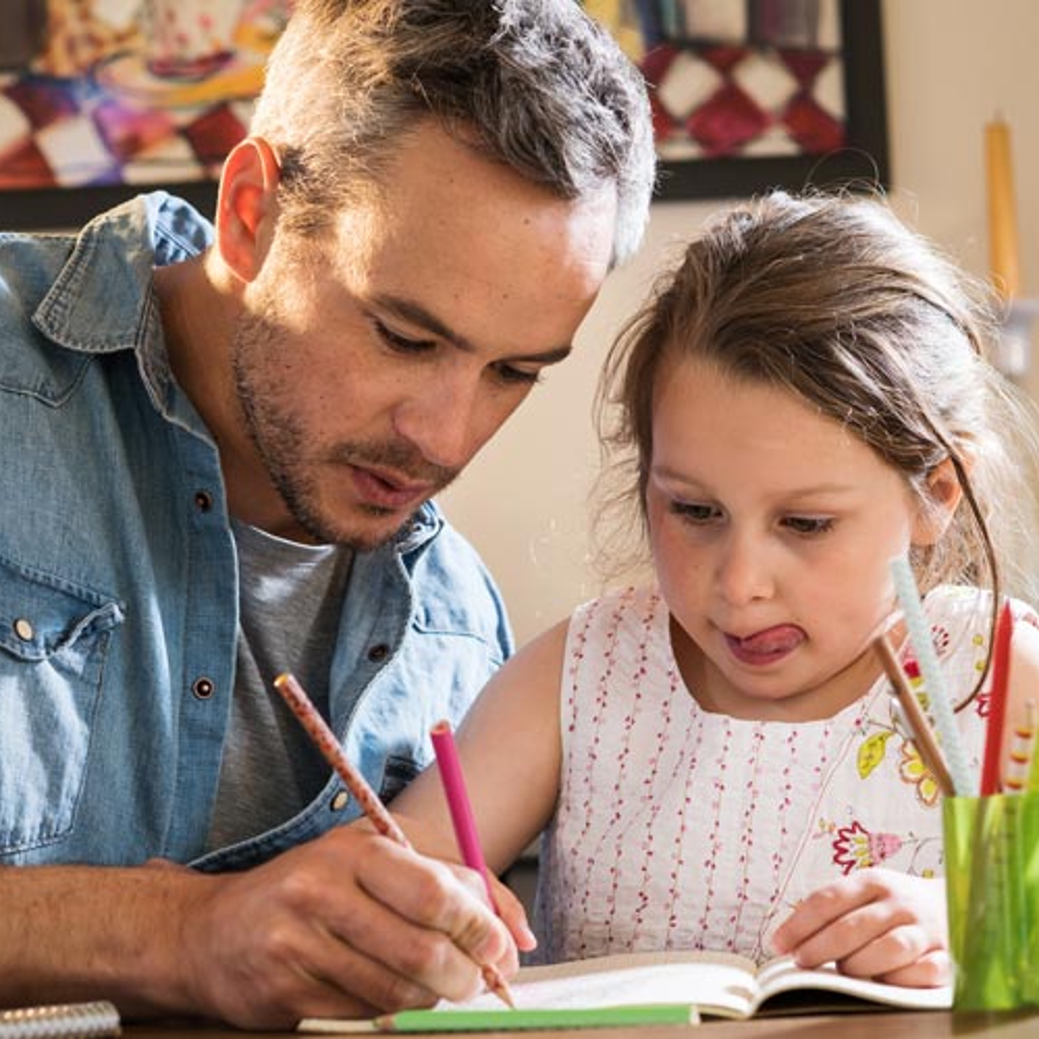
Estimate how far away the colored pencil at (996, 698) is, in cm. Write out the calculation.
Edges: (1006, 601), (991, 795)
Actual size across the line of sight ≈ 9.6 cm
Apparent size = sqrt((1006 - 991)^2 + (795 - 601)^2) = 195 px
Focal length ≈ 2020 px
Distance = focal length * actual size / apparent size = 2020 * 9.6 / 195 = 99.4 cm
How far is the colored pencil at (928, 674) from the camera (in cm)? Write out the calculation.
Edges: (896, 557), (966, 794)
Actual size across the line of sight ≈ 11.2 cm
Apparent size = sqrt((966 - 896)^2 + (794 - 557)^2) = 247 px
Distance = focal length * actual size / apparent size = 2020 * 11.2 / 247 = 91.6 cm
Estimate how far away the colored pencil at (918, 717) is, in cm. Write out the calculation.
Edges: (878, 635), (949, 797)
Actual size across the line of sight ≈ 8.1 cm
Apparent size = sqrt((949 - 878)^2 + (797 - 635)^2) = 177 px
Distance = focal length * actual size / apparent size = 2020 * 8.1 / 177 = 92.4 cm
